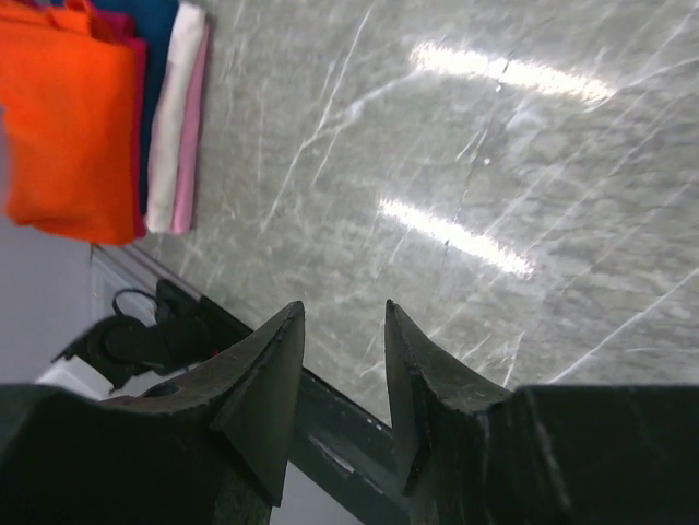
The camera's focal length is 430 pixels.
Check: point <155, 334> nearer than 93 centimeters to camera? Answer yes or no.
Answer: yes
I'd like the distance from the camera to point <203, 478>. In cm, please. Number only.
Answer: 6.1
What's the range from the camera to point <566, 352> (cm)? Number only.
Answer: 29.6
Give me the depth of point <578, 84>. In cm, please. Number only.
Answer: 26.3
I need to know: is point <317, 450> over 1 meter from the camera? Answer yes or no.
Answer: no
